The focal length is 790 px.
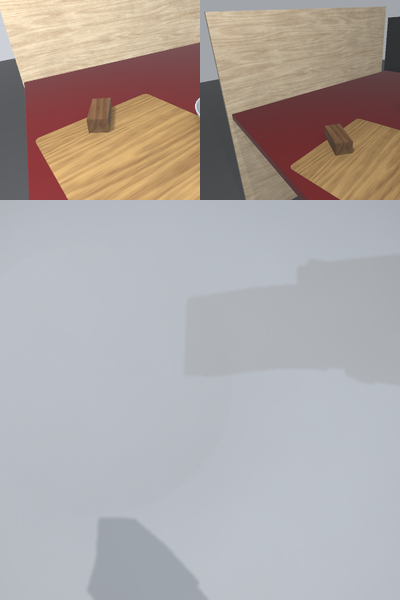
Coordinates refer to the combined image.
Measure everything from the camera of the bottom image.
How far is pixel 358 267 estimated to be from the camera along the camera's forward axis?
0.629 ft

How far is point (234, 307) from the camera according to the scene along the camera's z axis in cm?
20.8

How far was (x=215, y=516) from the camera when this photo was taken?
22.7cm

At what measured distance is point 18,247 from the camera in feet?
0.646

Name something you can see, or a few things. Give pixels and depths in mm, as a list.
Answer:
- bowl [85,359]: 209 mm

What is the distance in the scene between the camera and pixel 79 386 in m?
0.211

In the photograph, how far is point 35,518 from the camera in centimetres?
22.3
